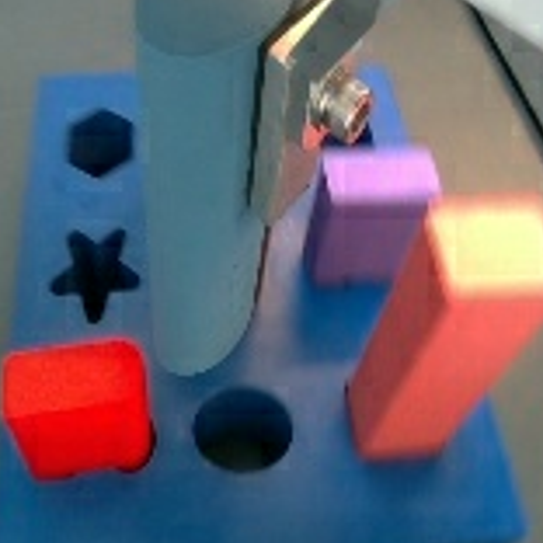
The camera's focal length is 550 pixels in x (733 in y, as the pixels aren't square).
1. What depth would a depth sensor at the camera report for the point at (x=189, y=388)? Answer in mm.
255 mm
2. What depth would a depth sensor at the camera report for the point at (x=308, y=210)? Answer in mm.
312 mm
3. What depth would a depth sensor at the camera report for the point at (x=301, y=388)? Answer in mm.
265 mm
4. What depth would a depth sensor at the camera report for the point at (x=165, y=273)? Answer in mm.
153 mm
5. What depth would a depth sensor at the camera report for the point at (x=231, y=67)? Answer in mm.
109 mm
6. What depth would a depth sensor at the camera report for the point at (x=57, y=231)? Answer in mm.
280 mm
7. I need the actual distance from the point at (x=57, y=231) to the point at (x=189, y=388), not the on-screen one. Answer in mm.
98 mm
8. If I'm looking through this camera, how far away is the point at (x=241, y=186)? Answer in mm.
134 mm
